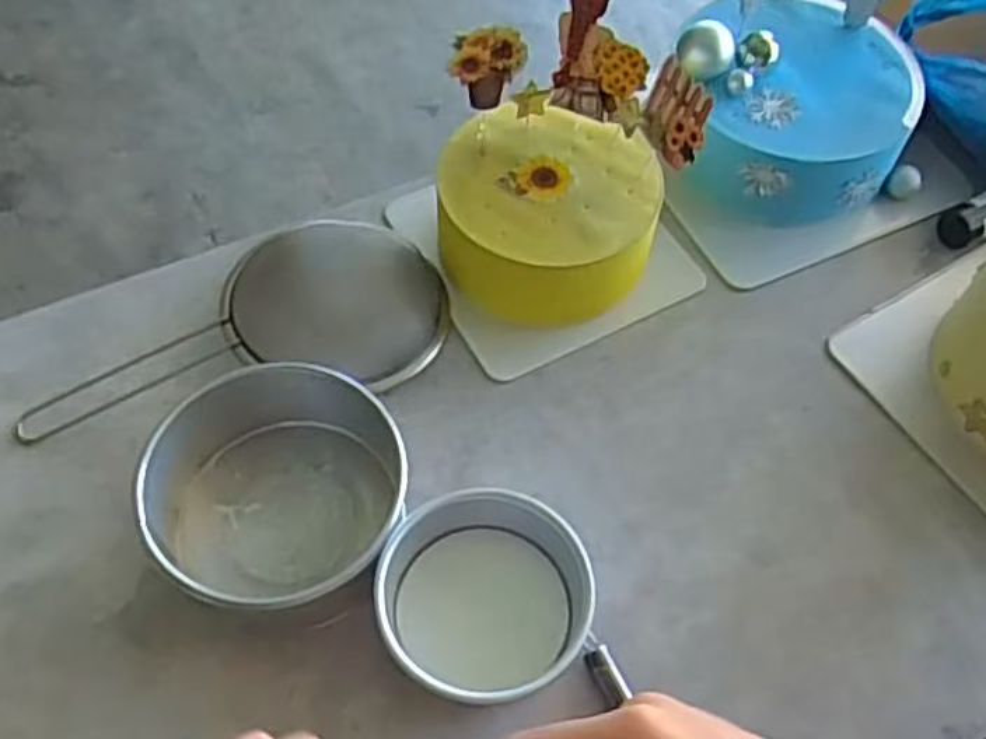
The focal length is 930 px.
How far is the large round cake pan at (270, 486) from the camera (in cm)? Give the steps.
Edge pixels: (132, 484), (409, 484)
True size ≈ 18.9 cm
Apparent size = 409 − 132 = 277 px
Depth = focal length × true size ÷ apparent size = 930 × 18.9 ÷ 277 = 63.5 cm
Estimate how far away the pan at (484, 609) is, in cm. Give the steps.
Edge pixels: (373, 596), (596, 596)
True size ≈ 14.7 cm
Apparent size = 596 − 373 = 223 px
Depth = focal length × true size ÷ apparent size = 930 × 14.7 ÷ 223 = 61.3 cm
